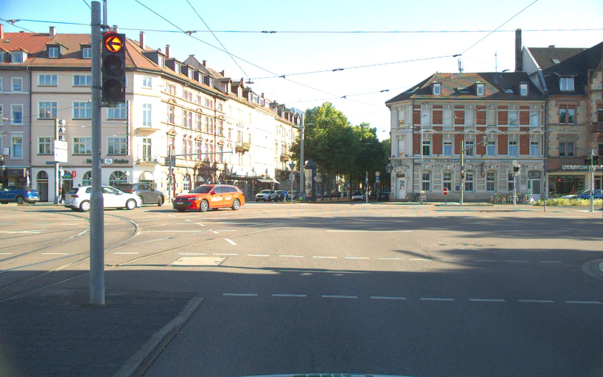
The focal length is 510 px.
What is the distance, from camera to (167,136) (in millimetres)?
60524

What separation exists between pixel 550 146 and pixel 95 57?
60435 millimetres

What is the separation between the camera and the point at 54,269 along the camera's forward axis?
8719mm

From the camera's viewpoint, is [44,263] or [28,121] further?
[28,121]

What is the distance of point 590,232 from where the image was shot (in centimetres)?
1723

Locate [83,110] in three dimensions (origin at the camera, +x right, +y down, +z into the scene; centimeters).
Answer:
(-2523, -812, 5743)

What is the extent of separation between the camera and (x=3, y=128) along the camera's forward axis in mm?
56958

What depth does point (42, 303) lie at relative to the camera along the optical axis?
240 inches

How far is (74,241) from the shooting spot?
1325 cm

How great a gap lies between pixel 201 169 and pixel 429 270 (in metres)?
61.9

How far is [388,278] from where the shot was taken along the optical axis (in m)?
8.41

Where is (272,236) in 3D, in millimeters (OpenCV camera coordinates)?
(-977, 1396, 14677)

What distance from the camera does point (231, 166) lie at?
257ft

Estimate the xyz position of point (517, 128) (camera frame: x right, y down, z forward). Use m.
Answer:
(24.14, -6.26, 58.06)

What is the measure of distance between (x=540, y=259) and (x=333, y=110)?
5980 centimetres

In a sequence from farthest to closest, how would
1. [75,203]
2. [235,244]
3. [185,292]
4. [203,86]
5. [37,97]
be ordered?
[203,86]
[37,97]
[75,203]
[235,244]
[185,292]

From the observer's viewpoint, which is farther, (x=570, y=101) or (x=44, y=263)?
(x=570, y=101)

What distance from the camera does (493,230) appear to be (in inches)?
689

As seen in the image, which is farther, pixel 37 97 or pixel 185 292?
pixel 37 97

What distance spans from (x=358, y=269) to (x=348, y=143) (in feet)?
201

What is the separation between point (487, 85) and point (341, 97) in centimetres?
4245

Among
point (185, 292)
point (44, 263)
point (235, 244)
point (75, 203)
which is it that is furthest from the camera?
point (75, 203)

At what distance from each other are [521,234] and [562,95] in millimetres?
48694
